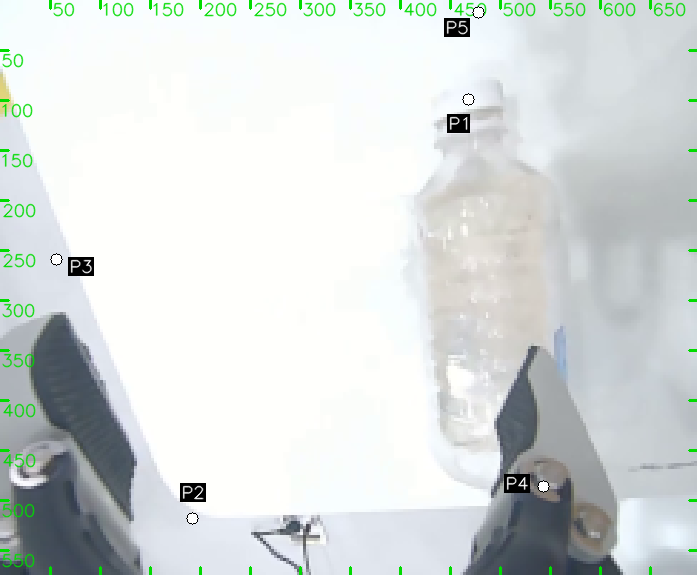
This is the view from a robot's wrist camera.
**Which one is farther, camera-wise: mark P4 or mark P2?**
Mark P2 is more distant.

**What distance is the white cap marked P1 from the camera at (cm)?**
Roughly 19.4 centimetres.

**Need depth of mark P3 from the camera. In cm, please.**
The camera is 115.0 centimetres from mark P3.

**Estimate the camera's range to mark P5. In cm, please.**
Maybe 22.9 centimetres.

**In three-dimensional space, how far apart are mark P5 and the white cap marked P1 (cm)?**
I'd say 6.7 centimetres.

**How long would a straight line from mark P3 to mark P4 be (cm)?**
Estimated: 136.2 centimetres.

